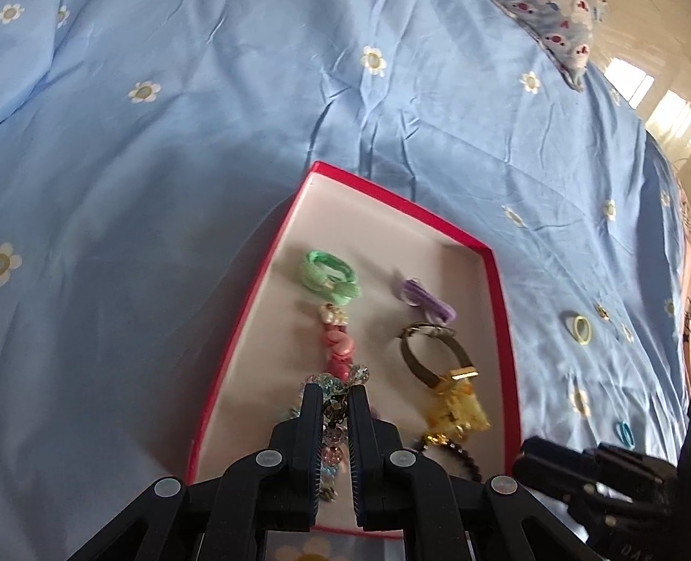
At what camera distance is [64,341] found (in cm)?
15.7

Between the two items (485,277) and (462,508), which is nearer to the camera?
(462,508)

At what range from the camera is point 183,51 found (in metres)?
0.354

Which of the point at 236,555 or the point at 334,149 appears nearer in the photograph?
the point at 236,555

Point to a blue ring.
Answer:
(623, 432)

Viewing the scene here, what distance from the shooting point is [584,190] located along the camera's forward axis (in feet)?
1.801

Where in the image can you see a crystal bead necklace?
(332, 414)

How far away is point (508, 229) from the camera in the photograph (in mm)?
441

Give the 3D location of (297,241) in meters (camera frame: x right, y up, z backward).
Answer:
(-0.038, 0.032, -0.264)

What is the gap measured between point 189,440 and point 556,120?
74.5 centimetres

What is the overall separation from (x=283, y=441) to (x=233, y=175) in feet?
0.940

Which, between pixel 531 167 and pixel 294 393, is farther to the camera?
pixel 531 167

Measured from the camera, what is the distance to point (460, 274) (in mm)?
328

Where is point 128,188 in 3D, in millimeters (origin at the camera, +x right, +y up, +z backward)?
(-199, 90, -250)

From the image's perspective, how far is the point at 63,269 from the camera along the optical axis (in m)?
0.183

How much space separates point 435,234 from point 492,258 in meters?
0.069

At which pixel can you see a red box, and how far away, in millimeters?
(263,352), 195 millimeters

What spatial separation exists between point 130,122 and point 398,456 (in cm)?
43.4

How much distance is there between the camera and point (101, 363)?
0.512 ft

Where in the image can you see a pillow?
(553,6)

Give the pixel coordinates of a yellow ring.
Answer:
(582,327)

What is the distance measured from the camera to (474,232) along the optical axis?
1.272 ft
